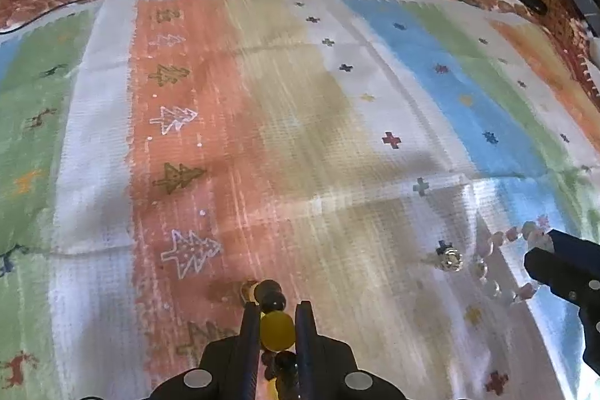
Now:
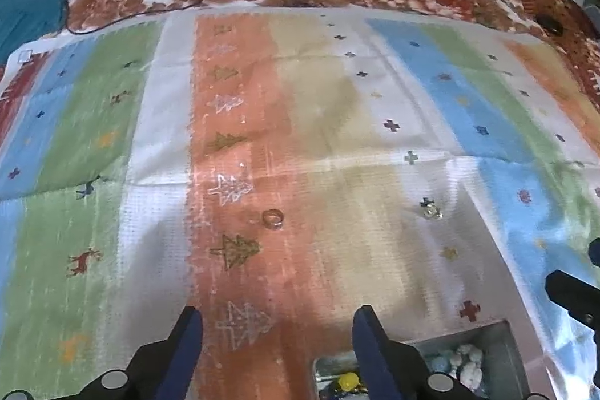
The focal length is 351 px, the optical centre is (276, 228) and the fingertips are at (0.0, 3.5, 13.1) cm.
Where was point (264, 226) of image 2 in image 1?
[241, 306]
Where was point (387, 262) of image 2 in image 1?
[404, 338]
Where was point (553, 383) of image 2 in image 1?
out of view
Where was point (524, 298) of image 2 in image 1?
[552, 357]
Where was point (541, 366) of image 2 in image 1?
out of view
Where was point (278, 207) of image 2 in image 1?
[258, 275]
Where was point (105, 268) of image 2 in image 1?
[46, 379]
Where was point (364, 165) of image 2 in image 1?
[365, 203]
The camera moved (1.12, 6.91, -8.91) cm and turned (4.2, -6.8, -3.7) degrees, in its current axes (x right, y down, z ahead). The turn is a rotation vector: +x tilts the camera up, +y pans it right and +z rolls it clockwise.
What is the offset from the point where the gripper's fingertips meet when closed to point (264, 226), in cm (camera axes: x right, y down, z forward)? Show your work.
In image 1: (241, 306)
Lens distortion: small
With the camera's turn undone = (241, 306) rotated by (-4.2, 6.8, 3.7) degrees = (277, 332)
Disparity in y = 332 - 226 = 106 px
Pixels from centre = 332 - 228 = 104 px
Depth = (focal length * move down - pixels from centre * move ahead) / disparity = (351 * 6.91 - 104 * (-8.91)) / 106 = (2425.41 - (-926.64)) / 106 = 3352.05 / 106 = 31.6 cm
Right of the camera = (x - centre x) * depth / focal length = (264 - 276) * 31.6 / 351 = -1.1 cm
Down from the camera = (y - centre y) * depth / focal length = (226 - 228) * 31.6 / 351 = -0.2 cm
From the fingertips = (right, down, depth) - fingertips = (-1.1, -0.2, 31.6) - (0.0, 3.5, 13.1) = (-1.1, -3.7, 18.5) cm
Between the fingers? no
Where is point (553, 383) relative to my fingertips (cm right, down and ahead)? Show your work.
In image 1: out of view, so can't triangulate
Estimated depth: about 20.6 cm
Right of the camera: about 23.5 cm
Down from the camera: about 13.1 cm
From the fingertips = (right, down, depth) - fingertips = (23.5, 13.1, 20.6) - (0.0, 3.5, 13.1) = (23.5, 9.6, 7.5) cm
Between the fingers? no
